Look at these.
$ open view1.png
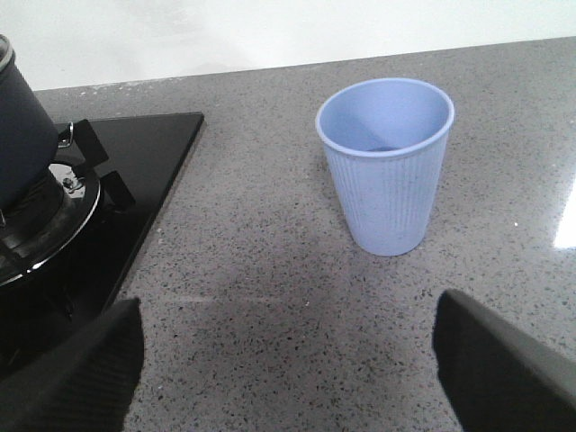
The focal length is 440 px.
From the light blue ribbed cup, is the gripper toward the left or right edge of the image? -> left
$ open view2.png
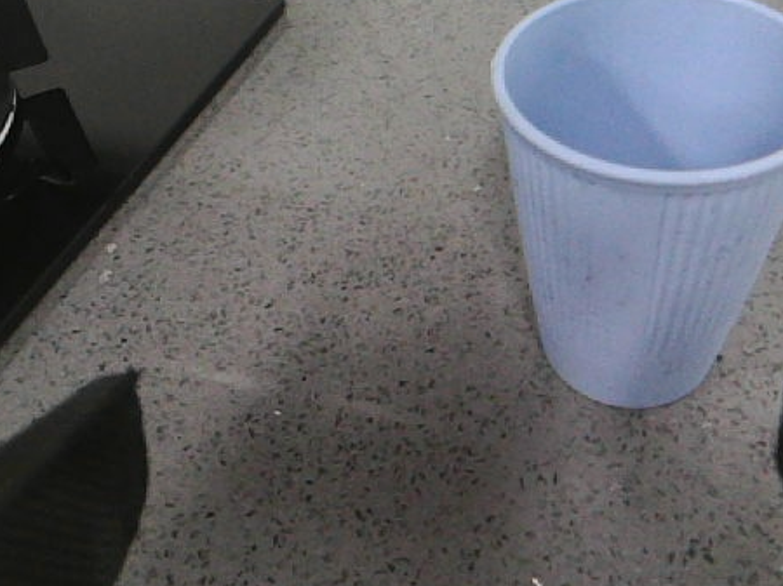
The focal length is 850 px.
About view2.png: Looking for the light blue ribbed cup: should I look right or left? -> right
